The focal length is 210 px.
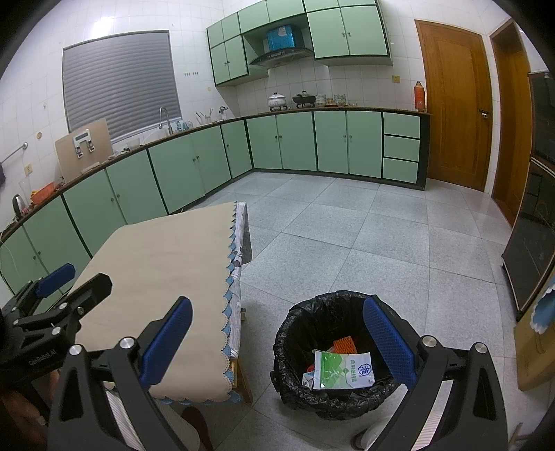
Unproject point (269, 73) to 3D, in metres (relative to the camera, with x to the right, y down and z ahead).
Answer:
(-0.127, -2.332, 2.375)

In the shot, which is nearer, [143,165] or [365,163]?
[143,165]

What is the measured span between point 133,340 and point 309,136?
2.405 meters

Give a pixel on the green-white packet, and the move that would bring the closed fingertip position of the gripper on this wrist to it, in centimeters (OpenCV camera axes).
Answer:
[343,369], offset (17.6, 32.5, 34.8)

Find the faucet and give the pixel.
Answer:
[170,128]

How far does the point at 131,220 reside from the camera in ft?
5.126

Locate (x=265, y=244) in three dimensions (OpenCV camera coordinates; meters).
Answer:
(-0.085, 0.050, 1.387)

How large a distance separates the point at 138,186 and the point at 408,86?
9.810 ft

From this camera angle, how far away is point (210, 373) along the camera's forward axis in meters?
0.243

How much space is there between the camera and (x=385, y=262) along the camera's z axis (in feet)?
3.539

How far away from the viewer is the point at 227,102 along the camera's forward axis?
2.712 meters

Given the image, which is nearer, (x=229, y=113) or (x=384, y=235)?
(x=384, y=235)

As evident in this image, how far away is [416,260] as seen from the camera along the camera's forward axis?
3.411 feet

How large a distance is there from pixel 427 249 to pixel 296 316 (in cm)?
105.3

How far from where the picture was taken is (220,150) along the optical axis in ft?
7.362

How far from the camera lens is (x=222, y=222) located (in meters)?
0.581

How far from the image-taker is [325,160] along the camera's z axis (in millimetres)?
2210

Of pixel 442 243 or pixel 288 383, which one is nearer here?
pixel 288 383

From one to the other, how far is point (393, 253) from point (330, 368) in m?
0.886
